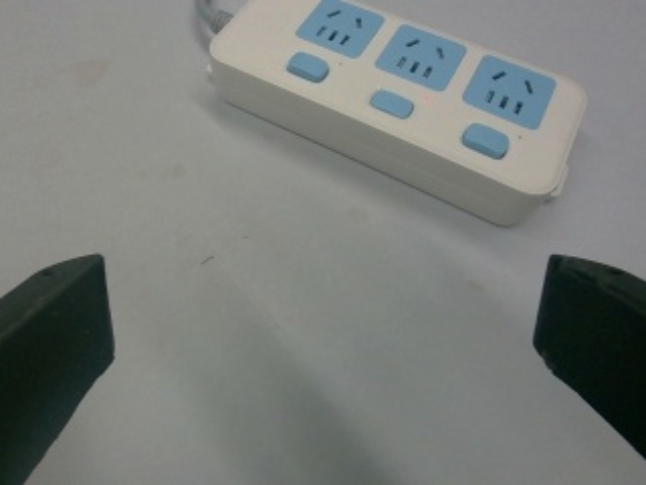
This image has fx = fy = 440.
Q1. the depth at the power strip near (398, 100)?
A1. About 19.4 centimeters.

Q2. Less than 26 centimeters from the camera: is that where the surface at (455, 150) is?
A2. Yes.

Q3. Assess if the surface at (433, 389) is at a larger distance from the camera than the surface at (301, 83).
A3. No.

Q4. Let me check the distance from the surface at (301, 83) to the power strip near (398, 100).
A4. About 4.3 centimeters.

